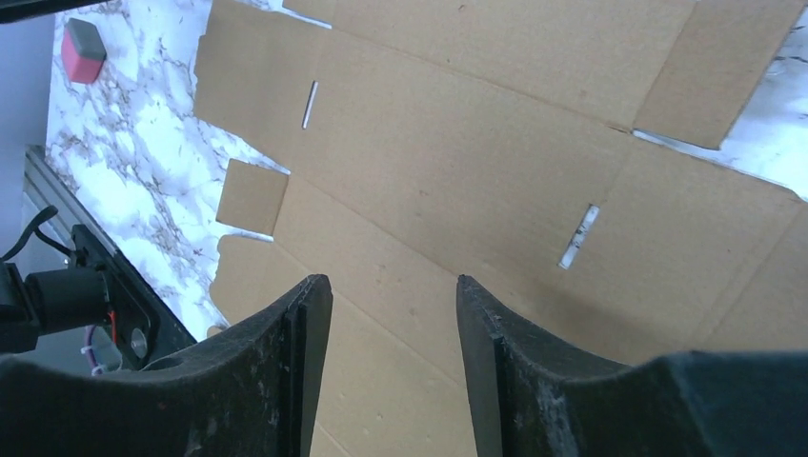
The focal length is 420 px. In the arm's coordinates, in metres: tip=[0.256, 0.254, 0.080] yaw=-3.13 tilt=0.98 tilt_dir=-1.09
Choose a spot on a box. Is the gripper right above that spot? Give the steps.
Box: pixel (444, 113)
Going straight down, the gripper lands at: (472, 264)
Gap right in the image ≈ -0.013 m
Gap up in the image ≈ 0.075 m
Image right, in the arm's axes = (cos(yaw), sin(yaw)) = (cos(-3.13), sin(-3.13)) = (-1.000, -0.012)
Image up, in the arm's axes = (-sin(yaw), cos(yaw)) = (0.012, -1.000)
Move = gap right × image right + gap up × image up = -0.013 × (-1.000, -0.012) + 0.075 × (0.012, -1.000) = (0.014, -0.075) m
New position = tip + move = (0.256, 0.254) + (0.014, -0.075) = (0.270, 0.179) m
Distance to move = √(0.014² + (-0.075)²) = 0.076 m
Lined up (within 0.02 m)? 0.076 ≥ 0.02, so no
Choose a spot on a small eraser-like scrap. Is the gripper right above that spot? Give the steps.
Small eraser-like scrap: pixel (82, 48)
Going straight down, the gripper lands at: (472, 264)
Gap right in the image ≈ -0.403 m
Gap up in the image ≈ 0.192 m
Image right, in the arm's axes = (cos(yaw), sin(yaw)) = (cos(-3.13), sin(-3.13)) = (-1.000, -0.012)
Image up, in the arm's axes = (-sin(yaw), cos(yaw)) = (0.012, -1.000)
Move = gap right × image right + gap up × image up = -0.403 × (-1.000, -0.012) + 0.192 × (0.012, -1.000) = (0.405, -0.187) m
New position = tip + move = (0.256, 0.254) + (0.405, -0.187) = (0.661, 0.067) m
Distance to move = √(0.405² + (-0.187)²) = 0.446 m
Lined up (within 0.02 m)? 0.446 ≥ 0.02, so no
